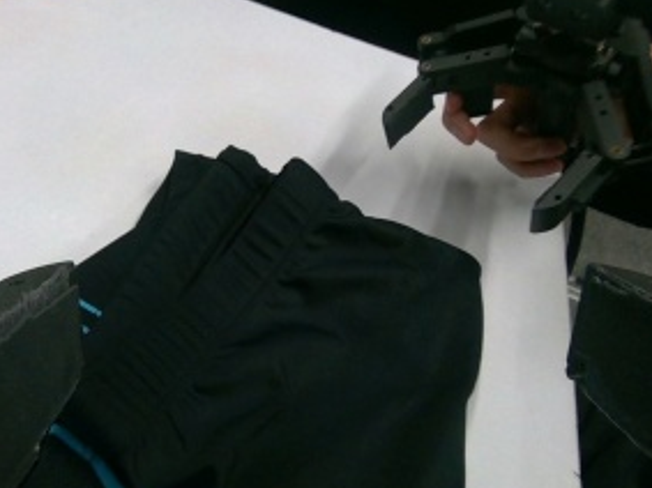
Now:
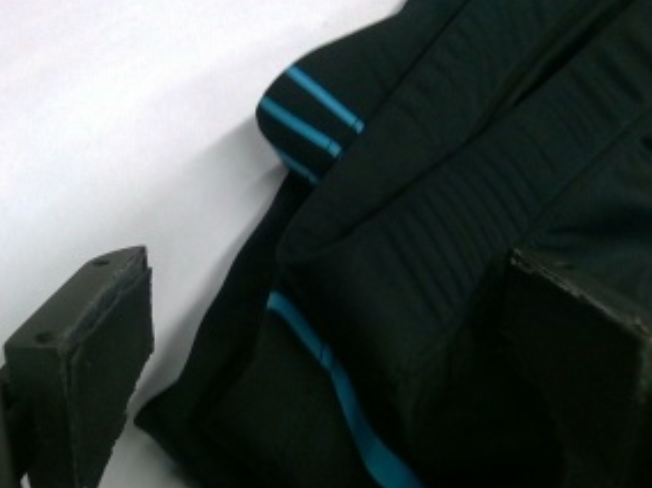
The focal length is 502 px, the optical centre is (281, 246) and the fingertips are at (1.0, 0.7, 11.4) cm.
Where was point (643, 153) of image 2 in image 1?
[279, 289]
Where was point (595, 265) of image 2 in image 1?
[258, 360]
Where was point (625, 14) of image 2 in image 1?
[254, 215]
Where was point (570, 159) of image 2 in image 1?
[234, 302]
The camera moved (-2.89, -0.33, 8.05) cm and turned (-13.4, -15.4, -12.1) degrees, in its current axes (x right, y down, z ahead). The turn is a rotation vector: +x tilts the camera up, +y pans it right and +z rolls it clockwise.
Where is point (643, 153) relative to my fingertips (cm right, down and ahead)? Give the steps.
Same point in image 1: (279, 289)
Lens distortion: small
Without the rotation = (279, 289) rotated by (13.4, 15.4, 12.1) degrees = (420, 184)
Parallax in x = 420 - 643 = -223 px
Pixels from centre = 420 - 281 = 139 px
Depth = (focal length × move right - pixels from centre × move ahead) / parallax = (502 × (-2.89) - 139 × 8.05) / (-223) = (-1450.78 - 1118.95) / (-223) = -2569.73 / (-223) = 11.5 cm
Right of the camera = (x - centre x) × depth / focal length = (643 - 281) × 11.5 / 502 = 8.3 cm
Down from the camera = (y - centre y) × depth / focal length = (153 - 246) × 11.5 / 502 = -2.1 cm
From the fingertips = (right, down, depth) - fingertips = (8.3, -2.1, 11.5) - (1.0, 0.7, 11.4) = (7.3, -2.8, 0.1) cm
Would the fingertips close on that exact spot? no
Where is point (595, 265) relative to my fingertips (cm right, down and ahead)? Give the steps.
Same point in image 1: (258, 360)
Lens distortion: small
Without the rotation = (258, 360) rotated by (13.4, 15.4, 12.1) degrees = (382, 249)
Parallax in x = 382 - 595 = -213 px
Pixels from centre = 382 - 281 = 101 px
Depth = (focal length × move right - pixels from centre × move ahead) / parallax = (502 × (-2.89) - 101 × 8.05) / (-213) = (-1450.78 - 813.05) / (-213) = -2263.83 / (-213) = 10.6 cm
Right of the camera = (x - centre x) × depth / focal length = (595 - 281) × 10.6 / 502 = 6.6 cm
Down from the camera = (y - centre y) × depth / focal length = (265 - 246) × 10.6 / 502 = 0.4 cm
From the fingertips = (right, down, depth) - fingertips = (6.6, 0.4, 10.6) - (1.0, 0.7, 11.4) = (5.6, -0.3, -0.8) cm
Would the fingertips close on that exact spot? no
